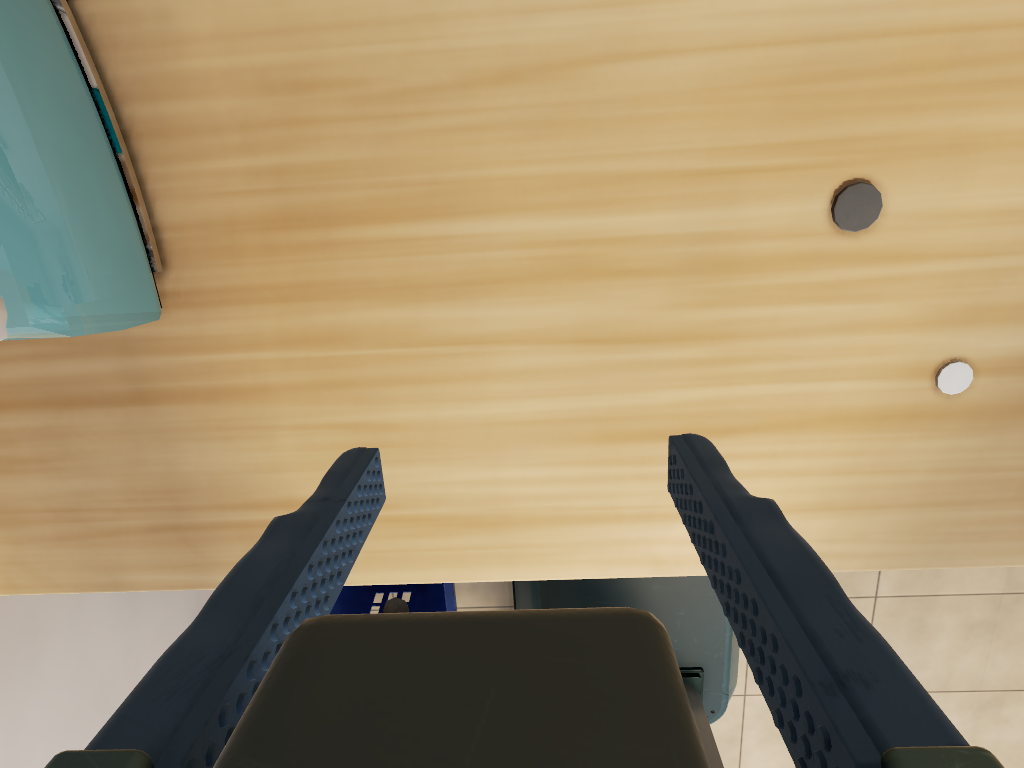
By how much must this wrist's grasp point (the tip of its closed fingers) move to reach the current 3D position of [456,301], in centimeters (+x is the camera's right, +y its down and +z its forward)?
(-3.8, -7.6, 19.9)

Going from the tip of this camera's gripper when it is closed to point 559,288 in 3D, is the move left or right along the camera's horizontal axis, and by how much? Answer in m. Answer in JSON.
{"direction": "right", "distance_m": 0.026}

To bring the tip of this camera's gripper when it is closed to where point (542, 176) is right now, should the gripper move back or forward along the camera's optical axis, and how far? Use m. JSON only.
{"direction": "forward", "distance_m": 0.175}

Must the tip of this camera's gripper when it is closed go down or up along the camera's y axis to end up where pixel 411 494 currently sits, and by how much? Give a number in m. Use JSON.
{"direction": "down", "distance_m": 0.053}

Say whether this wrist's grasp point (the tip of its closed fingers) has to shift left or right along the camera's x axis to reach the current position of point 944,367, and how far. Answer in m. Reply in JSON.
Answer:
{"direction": "right", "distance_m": 0.267}

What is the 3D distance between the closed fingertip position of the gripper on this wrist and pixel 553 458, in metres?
0.232

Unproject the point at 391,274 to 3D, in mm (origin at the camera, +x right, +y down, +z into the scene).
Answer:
(-75, -68, 362)

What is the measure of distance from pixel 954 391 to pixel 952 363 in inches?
0.75

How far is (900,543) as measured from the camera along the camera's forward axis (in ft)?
1.331

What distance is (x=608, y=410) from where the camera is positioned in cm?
38.4

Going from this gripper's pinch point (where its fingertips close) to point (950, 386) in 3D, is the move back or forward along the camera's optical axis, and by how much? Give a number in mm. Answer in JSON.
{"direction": "forward", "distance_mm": 201}

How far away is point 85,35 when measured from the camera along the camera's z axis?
32.8 cm

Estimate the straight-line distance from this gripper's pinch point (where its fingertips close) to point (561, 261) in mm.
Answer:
215

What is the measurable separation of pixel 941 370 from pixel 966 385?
2.0cm

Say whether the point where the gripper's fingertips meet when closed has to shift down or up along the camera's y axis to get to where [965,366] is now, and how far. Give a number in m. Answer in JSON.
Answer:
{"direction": "up", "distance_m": 0.035}

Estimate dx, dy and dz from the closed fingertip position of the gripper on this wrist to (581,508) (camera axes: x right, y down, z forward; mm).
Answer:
(45, 63, 240)

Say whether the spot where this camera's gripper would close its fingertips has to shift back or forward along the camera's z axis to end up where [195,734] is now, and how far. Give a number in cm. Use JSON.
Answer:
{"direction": "back", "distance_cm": 9.0}

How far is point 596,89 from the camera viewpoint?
0.326m

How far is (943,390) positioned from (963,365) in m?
0.019

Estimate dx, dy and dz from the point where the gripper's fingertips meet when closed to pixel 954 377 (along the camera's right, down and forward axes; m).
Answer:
(0.274, -0.028, 0.199)
